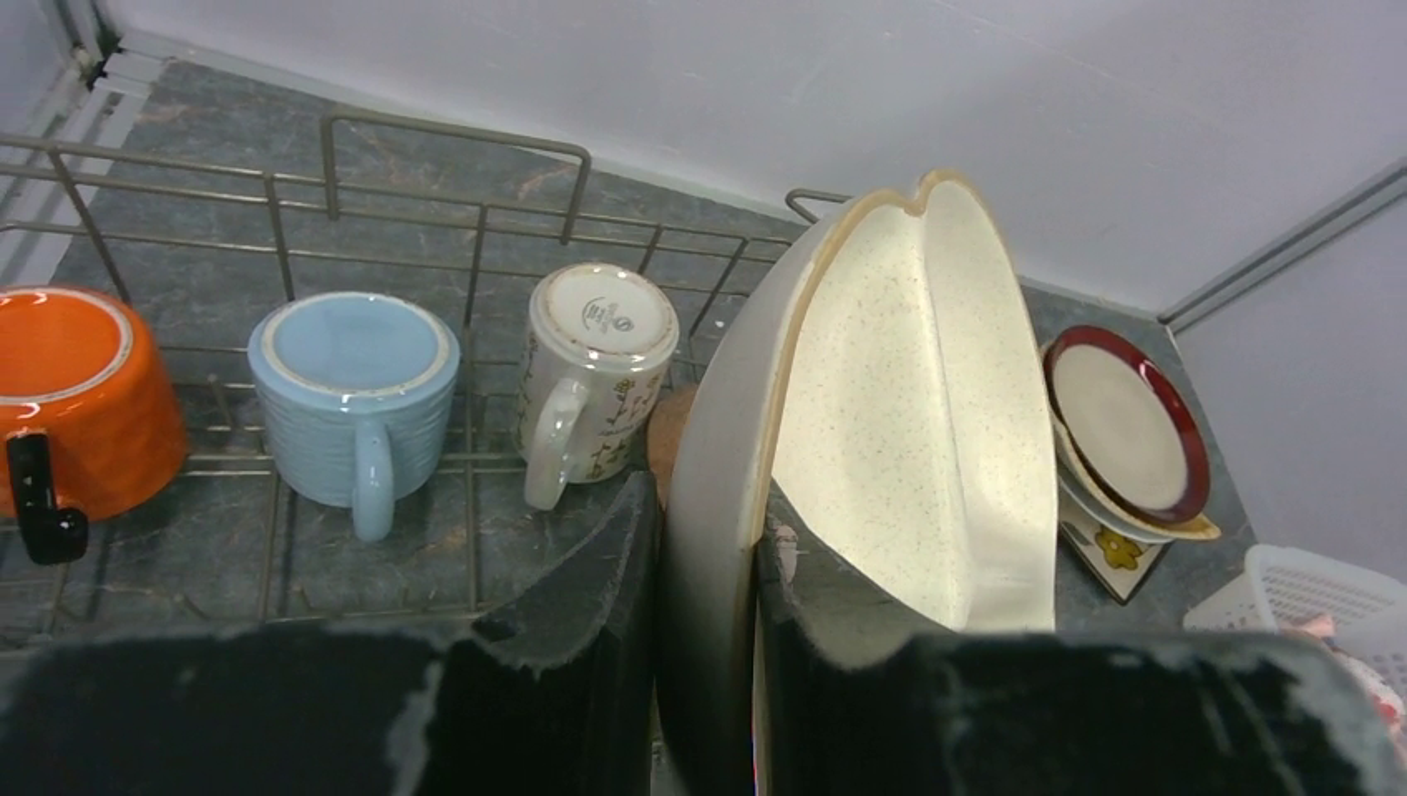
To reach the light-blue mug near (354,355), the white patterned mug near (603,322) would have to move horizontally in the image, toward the left.
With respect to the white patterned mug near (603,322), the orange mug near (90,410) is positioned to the left in the frame.
